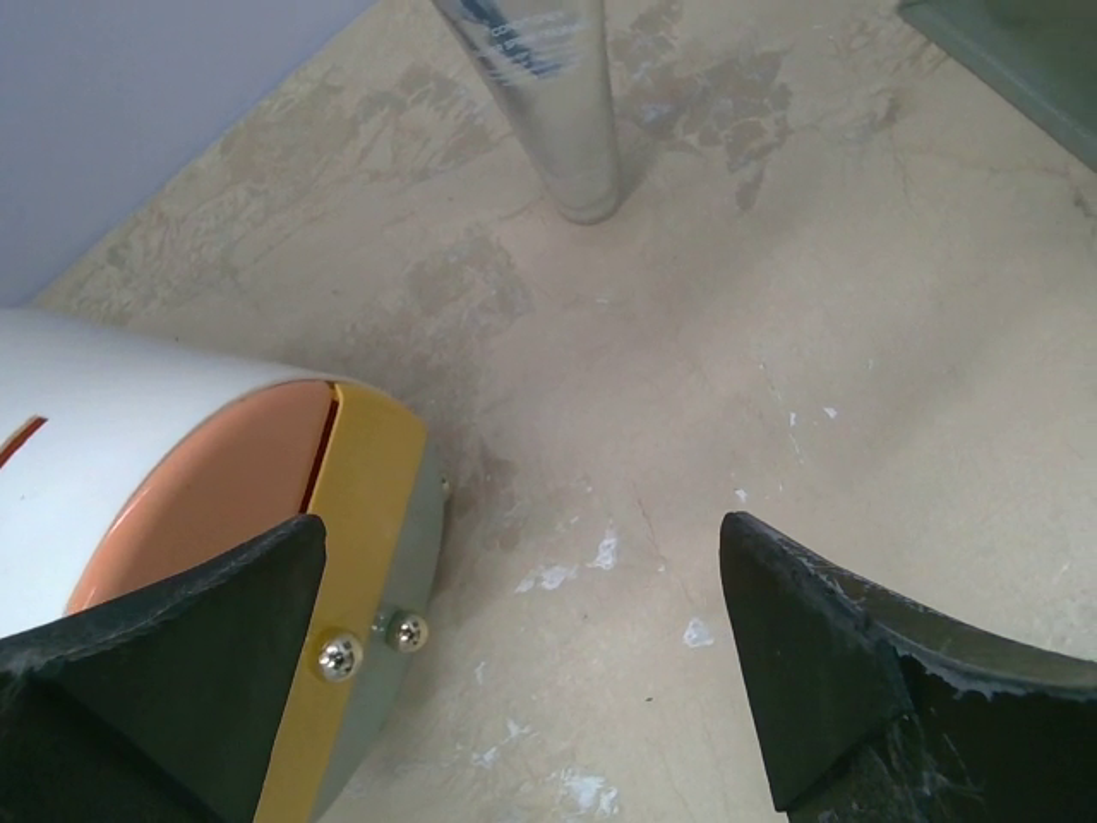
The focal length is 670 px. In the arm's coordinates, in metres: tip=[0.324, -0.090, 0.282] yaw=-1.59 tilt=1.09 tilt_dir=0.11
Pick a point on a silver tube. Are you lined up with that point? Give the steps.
Silver tube: at (535, 50)
Where the gripper would land if lowered straight down: (648, 562)
Offset right in the image ≈ -0.027 m
Offset up in the image ≈ 0.229 m
Image right, in the arm's axes = (cos(yaw), sin(yaw)) = (cos(-1.59), sin(-1.59)) = (-0.019, -1.000)
Image up, in the arm's axes = (-sin(yaw), cos(yaw)) = (1.000, -0.019)
Move = offset right × image right + offset up × image up = -0.027 × (-0.019, -1.000) + 0.229 × (1.000, -0.019) = (0.230, 0.023) m
Target = tip + move = (0.324, -0.090) + (0.230, 0.023) = (0.554, -0.067) m
Length of the move = √(0.230² + 0.023²) = 0.231 m
Lined up (within 0.02 m)? 0.231 ≥ 0.02, so no
